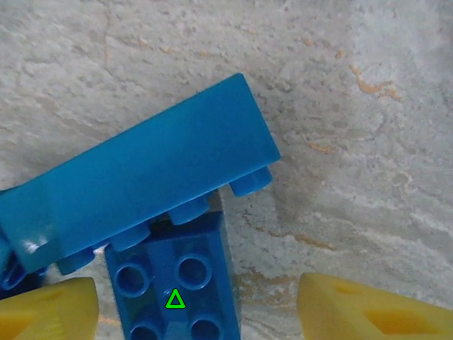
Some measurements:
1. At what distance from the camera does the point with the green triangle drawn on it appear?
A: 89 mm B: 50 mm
A: 89 mm
